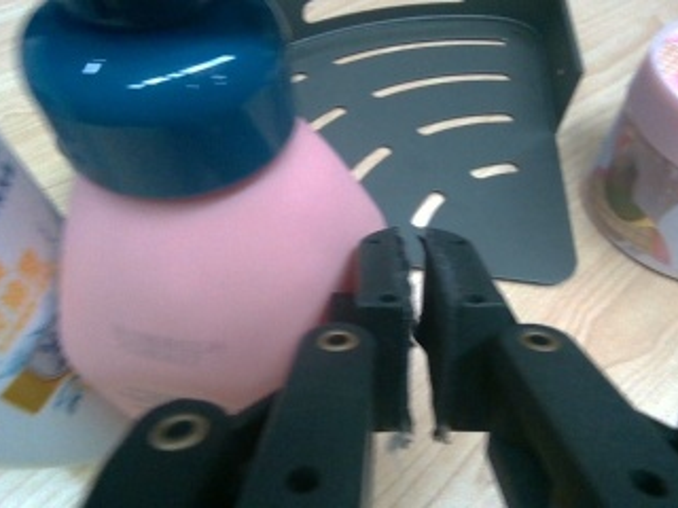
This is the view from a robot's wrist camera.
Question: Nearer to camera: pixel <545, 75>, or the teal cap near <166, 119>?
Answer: the teal cap near <166, 119>

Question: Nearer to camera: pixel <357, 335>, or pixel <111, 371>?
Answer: pixel <357, 335>

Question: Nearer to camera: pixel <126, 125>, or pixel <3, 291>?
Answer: pixel <126, 125>

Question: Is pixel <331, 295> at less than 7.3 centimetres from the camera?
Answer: nope

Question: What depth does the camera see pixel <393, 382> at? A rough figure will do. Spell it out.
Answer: eight centimetres

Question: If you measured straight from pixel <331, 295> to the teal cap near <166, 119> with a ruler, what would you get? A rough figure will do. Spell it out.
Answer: four centimetres

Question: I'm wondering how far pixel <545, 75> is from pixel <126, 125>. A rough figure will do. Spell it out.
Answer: twenty-seven centimetres

